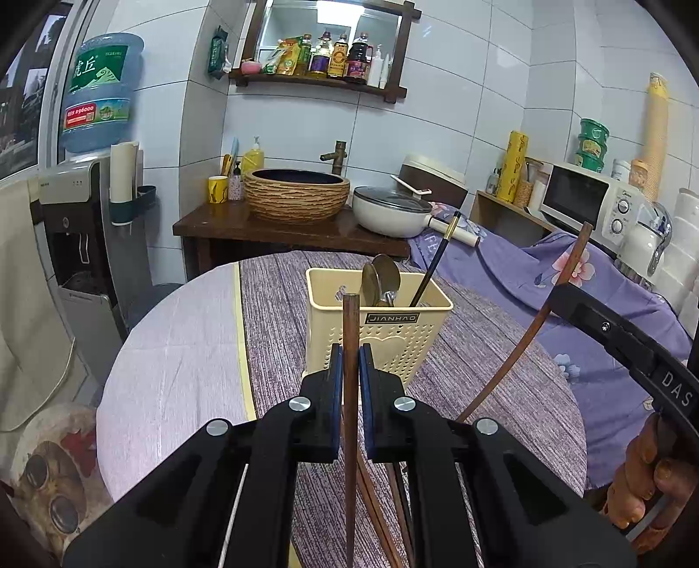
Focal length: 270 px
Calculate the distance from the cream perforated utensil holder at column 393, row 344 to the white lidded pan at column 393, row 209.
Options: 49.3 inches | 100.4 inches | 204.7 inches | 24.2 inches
24.2 inches
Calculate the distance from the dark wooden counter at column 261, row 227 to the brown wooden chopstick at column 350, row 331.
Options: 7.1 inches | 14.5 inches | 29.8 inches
29.8 inches
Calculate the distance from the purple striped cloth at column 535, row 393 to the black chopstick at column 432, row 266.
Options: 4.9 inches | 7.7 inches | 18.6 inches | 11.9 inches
11.9 inches
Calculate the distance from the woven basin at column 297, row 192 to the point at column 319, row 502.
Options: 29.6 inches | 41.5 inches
29.6 inches
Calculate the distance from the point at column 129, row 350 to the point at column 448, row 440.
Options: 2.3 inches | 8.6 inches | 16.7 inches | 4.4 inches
16.7 inches
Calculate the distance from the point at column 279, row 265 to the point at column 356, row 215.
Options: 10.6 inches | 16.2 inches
16.2 inches
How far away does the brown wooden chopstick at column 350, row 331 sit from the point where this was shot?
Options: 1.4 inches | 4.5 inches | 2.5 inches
4.5 inches
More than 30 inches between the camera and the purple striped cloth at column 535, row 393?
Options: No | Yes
No
